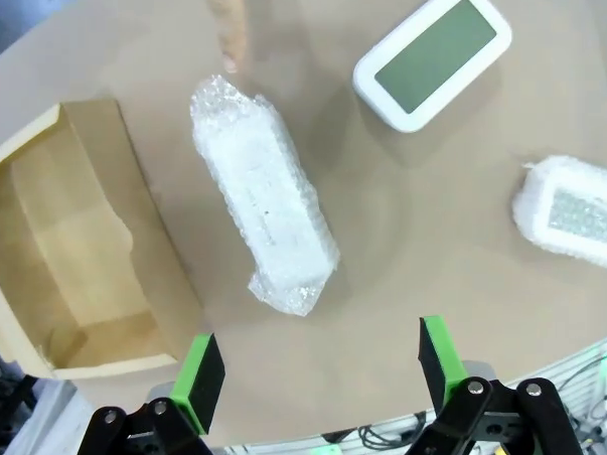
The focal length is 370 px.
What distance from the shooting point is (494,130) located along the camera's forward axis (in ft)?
1.010

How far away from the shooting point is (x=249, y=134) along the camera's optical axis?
24.5 cm

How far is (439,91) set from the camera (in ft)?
0.845

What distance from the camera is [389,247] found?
0.350 meters

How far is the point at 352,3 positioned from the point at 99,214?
0.326 meters

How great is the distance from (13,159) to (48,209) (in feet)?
0.240

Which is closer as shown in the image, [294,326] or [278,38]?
[278,38]

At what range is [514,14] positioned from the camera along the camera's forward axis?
26.8 centimetres

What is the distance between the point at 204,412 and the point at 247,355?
0.984 ft

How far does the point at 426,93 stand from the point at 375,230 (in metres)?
0.139

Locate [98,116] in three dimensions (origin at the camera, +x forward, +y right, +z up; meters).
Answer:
(0.273, -0.178, 0.096)

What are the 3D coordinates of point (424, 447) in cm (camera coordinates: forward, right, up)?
(7.2, 2.8, -5.2)

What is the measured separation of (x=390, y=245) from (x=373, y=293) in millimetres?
55

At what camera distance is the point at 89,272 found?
0.371 metres

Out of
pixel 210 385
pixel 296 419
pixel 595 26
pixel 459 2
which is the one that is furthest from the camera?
pixel 296 419

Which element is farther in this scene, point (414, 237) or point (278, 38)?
point (414, 237)

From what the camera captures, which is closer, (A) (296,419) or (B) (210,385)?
(B) (210,385)

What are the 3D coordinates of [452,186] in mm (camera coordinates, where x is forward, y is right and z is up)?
(328, 142, 39)

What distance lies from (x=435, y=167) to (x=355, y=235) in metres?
0.099

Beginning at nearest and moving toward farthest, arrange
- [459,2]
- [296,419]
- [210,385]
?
[210,385]
[459,2]
[296,419]

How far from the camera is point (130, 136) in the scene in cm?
32.3

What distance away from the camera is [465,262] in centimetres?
35.3

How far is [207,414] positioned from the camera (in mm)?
117
